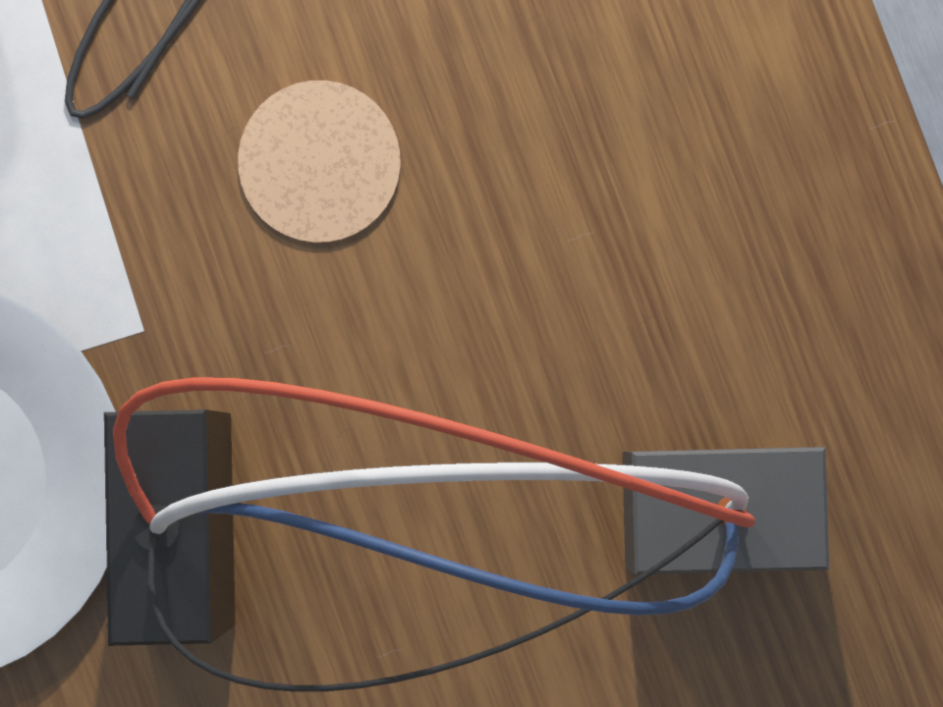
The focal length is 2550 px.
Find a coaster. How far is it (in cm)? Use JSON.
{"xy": [318, 161], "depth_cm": 145.7}
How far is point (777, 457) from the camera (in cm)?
136.4
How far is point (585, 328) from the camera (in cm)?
145.7
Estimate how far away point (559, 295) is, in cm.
145.8
